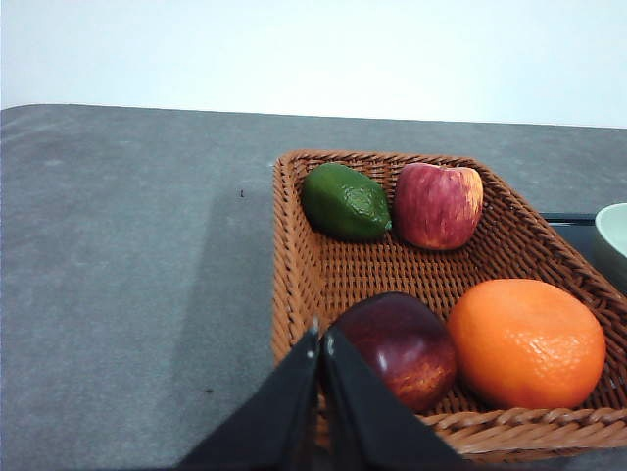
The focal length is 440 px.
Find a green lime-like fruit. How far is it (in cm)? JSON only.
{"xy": [345, 203], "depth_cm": 35.3}
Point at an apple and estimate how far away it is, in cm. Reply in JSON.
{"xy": [438, 200], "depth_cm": 33.7}
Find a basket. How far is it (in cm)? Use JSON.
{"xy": [323, 274], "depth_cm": 34.0}
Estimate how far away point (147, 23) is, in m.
0.625
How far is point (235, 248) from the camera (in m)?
0.381
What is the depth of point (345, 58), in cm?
67.9
